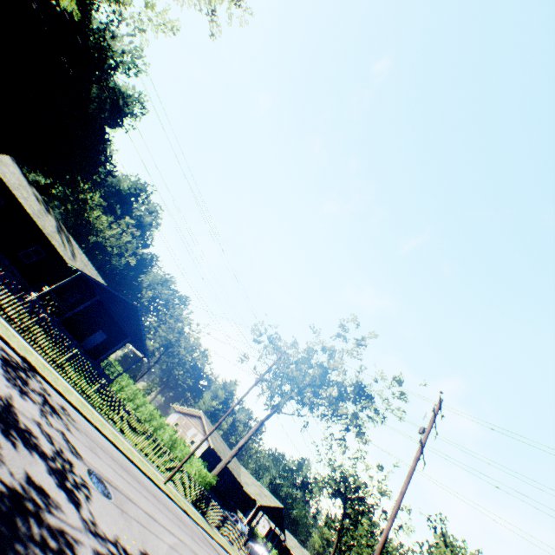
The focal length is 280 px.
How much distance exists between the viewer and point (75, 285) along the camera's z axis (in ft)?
90.1

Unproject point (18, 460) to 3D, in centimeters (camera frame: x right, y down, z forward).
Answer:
(-490, 347, 525)

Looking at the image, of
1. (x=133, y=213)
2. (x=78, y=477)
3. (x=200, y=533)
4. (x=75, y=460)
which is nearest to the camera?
(x=78, y=477)

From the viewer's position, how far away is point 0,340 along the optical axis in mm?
10055

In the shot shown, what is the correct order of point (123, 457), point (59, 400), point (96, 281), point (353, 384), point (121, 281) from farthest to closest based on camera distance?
point (121, 281) > point (353, 384) > point (96, 281) > point (123, 457) > point (59, 400)

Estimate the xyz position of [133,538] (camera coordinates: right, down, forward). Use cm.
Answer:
(-377, 680, 724)

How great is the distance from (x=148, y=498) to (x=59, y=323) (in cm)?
1760

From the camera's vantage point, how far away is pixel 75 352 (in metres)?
14.9

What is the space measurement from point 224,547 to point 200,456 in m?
19.3

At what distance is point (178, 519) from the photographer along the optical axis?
535 inches

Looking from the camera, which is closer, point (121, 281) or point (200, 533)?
point (200, 533)

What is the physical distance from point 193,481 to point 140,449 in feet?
19.8

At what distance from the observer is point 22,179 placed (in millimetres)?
26047

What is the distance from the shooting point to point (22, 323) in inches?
520

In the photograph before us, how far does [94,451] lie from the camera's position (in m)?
9.90

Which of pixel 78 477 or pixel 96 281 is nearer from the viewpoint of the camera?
pixel 78 477

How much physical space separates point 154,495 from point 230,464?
107 feet

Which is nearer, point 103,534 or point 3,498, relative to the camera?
point 3,498

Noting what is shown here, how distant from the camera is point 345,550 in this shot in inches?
1839

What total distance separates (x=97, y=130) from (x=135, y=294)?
40.6m

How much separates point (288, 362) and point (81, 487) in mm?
29625

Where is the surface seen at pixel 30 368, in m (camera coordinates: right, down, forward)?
(-9.63, 3.54, 10.83)

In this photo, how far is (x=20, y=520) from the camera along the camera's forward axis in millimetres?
4125
